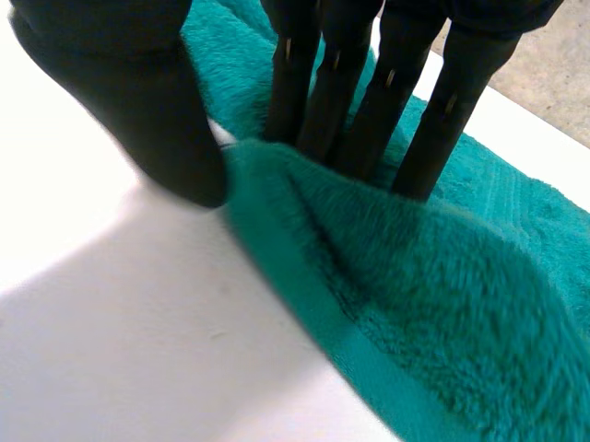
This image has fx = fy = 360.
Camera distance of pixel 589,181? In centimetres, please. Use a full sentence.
In this image, the depth of pixel 589,181 is roughly 37.4 cm.

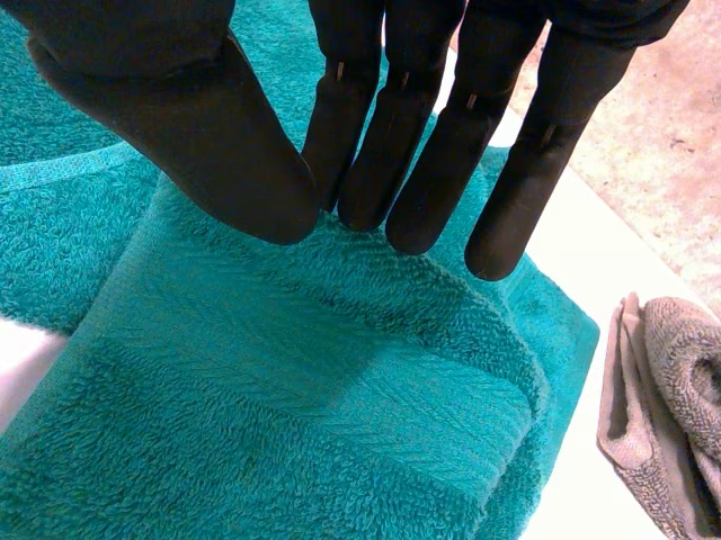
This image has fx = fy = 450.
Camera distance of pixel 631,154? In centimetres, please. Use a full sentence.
In this image, the depth of pixel 631,154 is roughly 56.4 cm.

